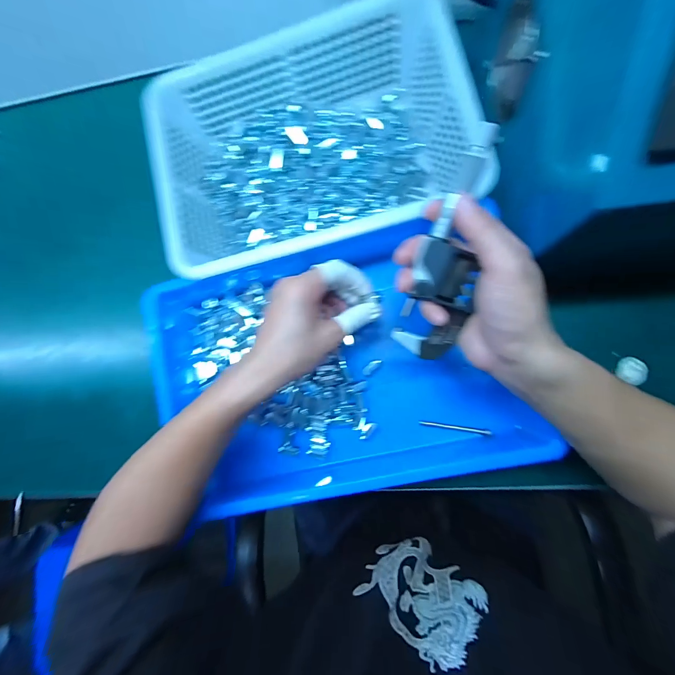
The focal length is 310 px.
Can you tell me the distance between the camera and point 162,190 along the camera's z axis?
31.8 cm

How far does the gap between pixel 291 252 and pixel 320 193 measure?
0.093 metres

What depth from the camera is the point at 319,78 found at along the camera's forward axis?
35.4 centimetres

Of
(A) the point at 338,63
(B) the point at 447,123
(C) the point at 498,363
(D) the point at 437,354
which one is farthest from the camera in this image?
(A) the point at 338,63

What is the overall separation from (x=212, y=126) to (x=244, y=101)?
0.050m

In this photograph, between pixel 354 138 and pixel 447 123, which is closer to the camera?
pixel 447 123

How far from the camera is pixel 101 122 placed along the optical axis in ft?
1.922

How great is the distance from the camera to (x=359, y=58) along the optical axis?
0.344m

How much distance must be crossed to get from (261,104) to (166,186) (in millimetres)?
155

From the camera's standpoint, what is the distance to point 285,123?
1.210ft

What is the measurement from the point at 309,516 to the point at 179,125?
570mm

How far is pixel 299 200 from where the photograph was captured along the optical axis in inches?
13.70

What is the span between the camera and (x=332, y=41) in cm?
32.5

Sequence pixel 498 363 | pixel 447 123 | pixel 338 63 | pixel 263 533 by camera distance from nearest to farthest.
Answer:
pixel 498 363, pixel 447 123, pixel 338 63, pixel 263 533

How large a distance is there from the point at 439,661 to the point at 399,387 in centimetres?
21.8

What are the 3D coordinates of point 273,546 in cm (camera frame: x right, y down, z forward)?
(-10.3, 33.3, 48.8)

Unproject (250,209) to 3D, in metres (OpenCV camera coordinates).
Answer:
(-0.099, -0.147, 0.351)

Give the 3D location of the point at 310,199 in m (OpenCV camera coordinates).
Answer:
(-0.030, -0.156, 0.348)

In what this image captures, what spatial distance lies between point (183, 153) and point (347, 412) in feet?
1.168

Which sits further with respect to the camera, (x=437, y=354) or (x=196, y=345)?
(x=196, y=345)

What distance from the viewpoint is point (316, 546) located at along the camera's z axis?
1.573ft

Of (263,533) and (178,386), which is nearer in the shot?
(178,386)

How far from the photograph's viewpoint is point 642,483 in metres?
0.232
